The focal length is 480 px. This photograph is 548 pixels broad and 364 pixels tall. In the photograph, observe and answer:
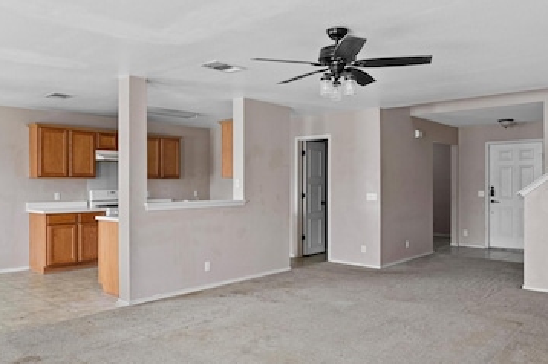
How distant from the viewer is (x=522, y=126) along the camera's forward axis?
343 inches

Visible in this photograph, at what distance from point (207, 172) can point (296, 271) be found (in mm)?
3466

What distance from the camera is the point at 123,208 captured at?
4.96 m

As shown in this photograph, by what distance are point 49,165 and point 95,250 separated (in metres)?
1.40

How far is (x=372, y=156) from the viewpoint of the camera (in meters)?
7.16

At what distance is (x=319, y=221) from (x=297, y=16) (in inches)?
222

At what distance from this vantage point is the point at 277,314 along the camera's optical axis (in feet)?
15.2

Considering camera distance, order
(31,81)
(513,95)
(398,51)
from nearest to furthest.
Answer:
(398,51) → (31,81) → (513,95)

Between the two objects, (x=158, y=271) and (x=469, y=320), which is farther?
(x=158, y=271)

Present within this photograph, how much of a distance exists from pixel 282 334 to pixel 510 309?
94.5 inches

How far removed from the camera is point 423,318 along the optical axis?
14.6 ft

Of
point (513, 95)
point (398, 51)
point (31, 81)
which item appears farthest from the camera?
point (513, 95)

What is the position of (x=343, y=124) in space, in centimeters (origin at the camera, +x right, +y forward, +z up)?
(107, 750, 89)

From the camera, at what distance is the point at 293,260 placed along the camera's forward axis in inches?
302

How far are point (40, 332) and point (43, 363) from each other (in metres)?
0.76

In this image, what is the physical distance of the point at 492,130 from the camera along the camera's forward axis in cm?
906

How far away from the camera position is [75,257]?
22.3 feet

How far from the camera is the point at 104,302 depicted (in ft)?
16.6

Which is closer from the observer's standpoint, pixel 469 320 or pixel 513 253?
pixel 469 320

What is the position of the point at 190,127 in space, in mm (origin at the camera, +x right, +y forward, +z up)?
(-1605, 9206, 1038)

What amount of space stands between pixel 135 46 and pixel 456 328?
360cm

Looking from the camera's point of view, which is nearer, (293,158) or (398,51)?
(398,51)

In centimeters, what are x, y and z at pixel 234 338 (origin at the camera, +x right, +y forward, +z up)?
(-32, 391, -128)
